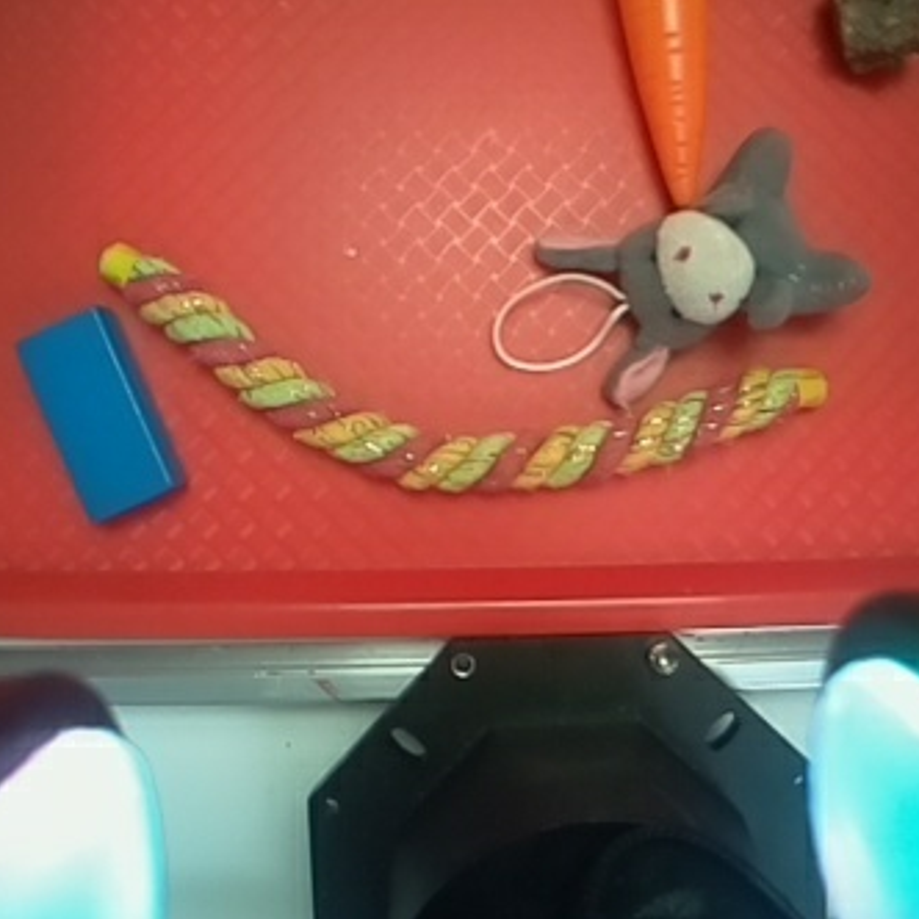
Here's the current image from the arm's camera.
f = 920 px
Q: The rock @ (x=884, y=9) and the grey plush mouse @ (x=721, y=264): distance? I need it in inches. Number only.
A: 4
Q: The toy carrot @ (x=662, y=9) and the blue block @ (x=98, y=416): distance? I need it in inches. Number only.
A: 8
Q: Estimate the camera's range to the toy carrot. I need it in inches. Number only.
A: 11
Q: Depth to the blue block, please. I need it in inches. Number only.
A: 11
